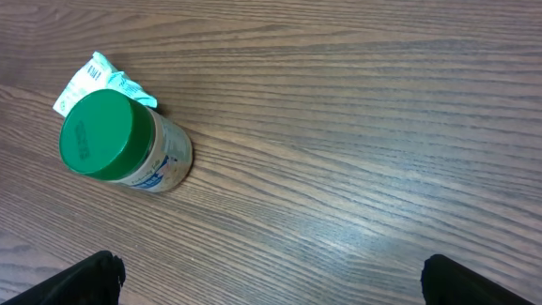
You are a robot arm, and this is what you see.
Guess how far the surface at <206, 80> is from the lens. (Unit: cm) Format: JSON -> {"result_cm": 31.3}
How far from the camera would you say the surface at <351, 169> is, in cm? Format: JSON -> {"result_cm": 24.5}
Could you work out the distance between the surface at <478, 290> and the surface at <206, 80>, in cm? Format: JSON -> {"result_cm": 29.0}
